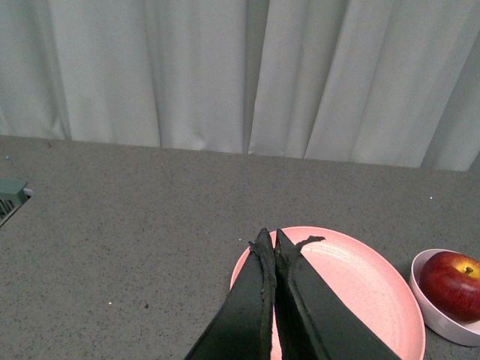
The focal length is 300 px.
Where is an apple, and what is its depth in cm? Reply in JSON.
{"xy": [448, 284], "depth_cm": 34.4}
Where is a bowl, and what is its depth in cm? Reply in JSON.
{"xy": [460, 333], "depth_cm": 33.5}
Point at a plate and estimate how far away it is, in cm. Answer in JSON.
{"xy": [365, 281], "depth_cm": 40.4}
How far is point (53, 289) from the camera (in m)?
0.38
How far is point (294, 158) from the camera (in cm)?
67.4
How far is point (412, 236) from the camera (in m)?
0.50
